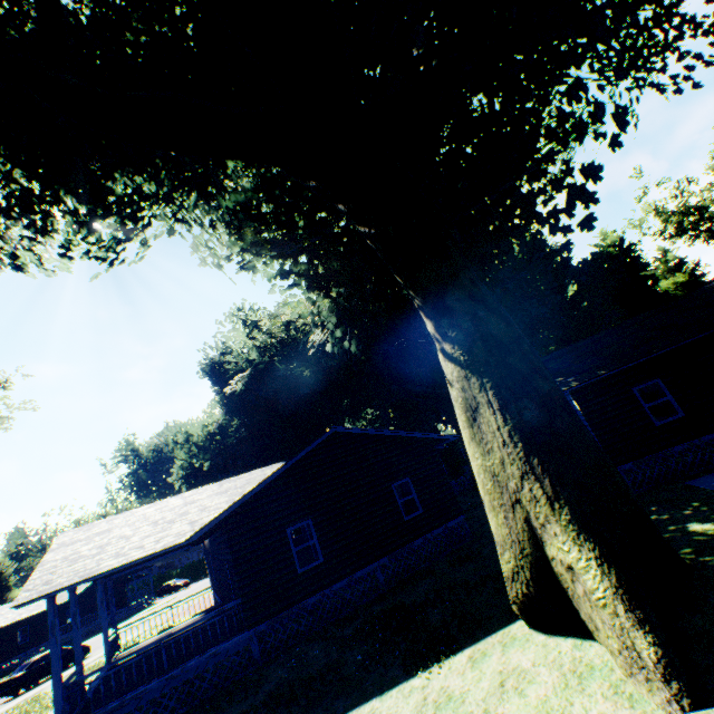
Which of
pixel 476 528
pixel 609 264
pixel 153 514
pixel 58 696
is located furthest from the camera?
pixel 609 264

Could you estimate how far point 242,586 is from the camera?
1233cm

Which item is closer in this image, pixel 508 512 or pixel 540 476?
pixel 540 476

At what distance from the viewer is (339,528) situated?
1445 centimetres

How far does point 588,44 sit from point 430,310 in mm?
7313

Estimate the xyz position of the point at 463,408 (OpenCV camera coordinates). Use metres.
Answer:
(2.69, 1.31, 9.02)

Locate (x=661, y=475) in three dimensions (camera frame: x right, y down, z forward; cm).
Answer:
(1246, 487, 1463)

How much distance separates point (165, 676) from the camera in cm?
1059

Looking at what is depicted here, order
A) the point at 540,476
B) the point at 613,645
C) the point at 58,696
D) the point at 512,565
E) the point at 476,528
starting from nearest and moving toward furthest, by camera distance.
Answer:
the point at 613,645, the point at 540,476, the point at 512,565, the point at 58,696, the point at 476,528

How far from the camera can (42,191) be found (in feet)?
52.2

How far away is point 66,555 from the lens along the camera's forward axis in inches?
489

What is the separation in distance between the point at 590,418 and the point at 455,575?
8.20 meters

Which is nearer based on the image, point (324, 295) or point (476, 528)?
point (324, 295)

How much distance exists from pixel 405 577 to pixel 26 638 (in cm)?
5648

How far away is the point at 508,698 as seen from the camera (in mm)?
5934

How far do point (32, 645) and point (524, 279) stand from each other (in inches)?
2495

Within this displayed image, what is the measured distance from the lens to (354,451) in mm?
16203

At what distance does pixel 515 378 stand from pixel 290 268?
14.1 meters

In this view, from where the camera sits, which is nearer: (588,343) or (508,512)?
(508,512)

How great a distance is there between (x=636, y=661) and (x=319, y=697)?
683 cm

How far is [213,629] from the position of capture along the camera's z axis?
1445 cm

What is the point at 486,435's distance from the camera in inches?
332

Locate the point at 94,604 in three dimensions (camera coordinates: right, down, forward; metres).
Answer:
(-35.03, 32.94, 47.59)
